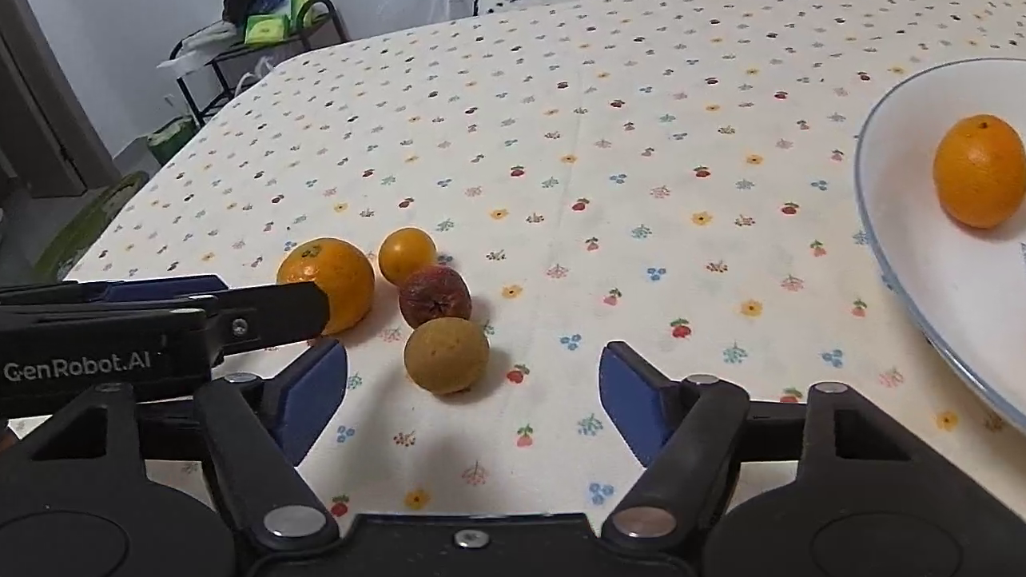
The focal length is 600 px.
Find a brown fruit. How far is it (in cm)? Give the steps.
Location: (447, 352)
Opposite edges: (406, 368), (487, 341)
Apparent size = sqrt((487 - 406)^2 + (368 - 341)^2) = 85 px
Real size ≈ 2.8 cm
Depth = focal length * real size / apparent size = 600 * 2.8 / 85 = 19.8 cm
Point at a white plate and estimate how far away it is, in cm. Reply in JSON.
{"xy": [971, 287], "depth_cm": 14.8}
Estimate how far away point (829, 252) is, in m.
0.189
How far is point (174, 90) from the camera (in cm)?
194.4
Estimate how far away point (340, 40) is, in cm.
190.2
